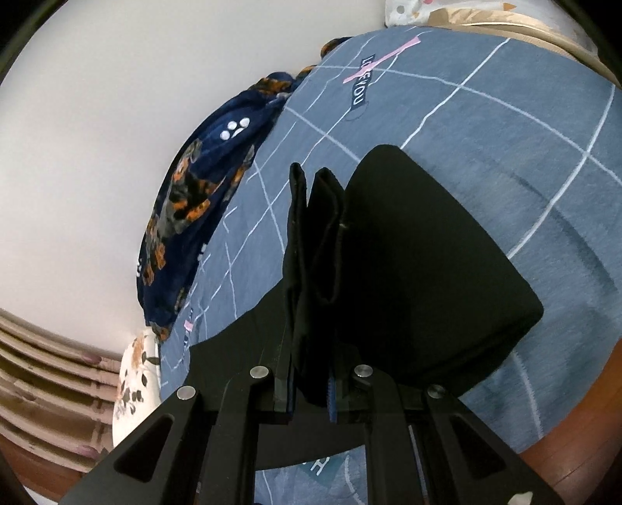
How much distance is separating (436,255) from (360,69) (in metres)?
0.312

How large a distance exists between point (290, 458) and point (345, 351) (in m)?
0.151

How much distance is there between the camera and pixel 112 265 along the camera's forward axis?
646 mm

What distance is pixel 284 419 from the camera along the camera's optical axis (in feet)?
0.216

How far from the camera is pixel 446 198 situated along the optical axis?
0.396 ft

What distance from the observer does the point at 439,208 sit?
0.121 metres

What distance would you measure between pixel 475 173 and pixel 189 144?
594 millimetres

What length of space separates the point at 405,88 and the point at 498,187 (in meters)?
0.155

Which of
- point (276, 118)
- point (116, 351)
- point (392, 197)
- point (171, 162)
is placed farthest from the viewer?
point (116, 351)

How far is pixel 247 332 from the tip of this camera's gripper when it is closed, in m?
0.152

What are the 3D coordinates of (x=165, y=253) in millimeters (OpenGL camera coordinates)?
(-350, 27, -504)

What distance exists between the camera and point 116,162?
1.489 ft

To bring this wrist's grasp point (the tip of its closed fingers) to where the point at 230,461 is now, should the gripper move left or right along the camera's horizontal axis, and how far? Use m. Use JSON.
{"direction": "left", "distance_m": 0.020}

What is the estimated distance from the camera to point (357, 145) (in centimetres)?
21.7

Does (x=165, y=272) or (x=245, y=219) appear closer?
(x=245, y=219)

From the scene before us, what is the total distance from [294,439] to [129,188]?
71.9 centimetres

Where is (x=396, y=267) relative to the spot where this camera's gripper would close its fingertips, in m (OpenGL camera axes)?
(0.049, 0.035, -0.001)

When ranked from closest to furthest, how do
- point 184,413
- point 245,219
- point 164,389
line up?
point 184,413 → point 245,219 → point 164,389

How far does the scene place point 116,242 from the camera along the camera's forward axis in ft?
1.983

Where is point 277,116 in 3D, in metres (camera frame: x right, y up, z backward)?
(-0.069, 0.318, -0.441)

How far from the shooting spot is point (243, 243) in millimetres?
355

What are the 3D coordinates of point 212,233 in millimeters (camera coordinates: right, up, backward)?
(-220, 70, -510)

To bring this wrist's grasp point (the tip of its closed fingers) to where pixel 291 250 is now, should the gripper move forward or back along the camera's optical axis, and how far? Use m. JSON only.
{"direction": "back", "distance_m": 0.038}

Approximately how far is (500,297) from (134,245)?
874 millimetres

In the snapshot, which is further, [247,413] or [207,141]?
[207,141]

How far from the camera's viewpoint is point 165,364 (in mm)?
656

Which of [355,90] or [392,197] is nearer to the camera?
[392,197]
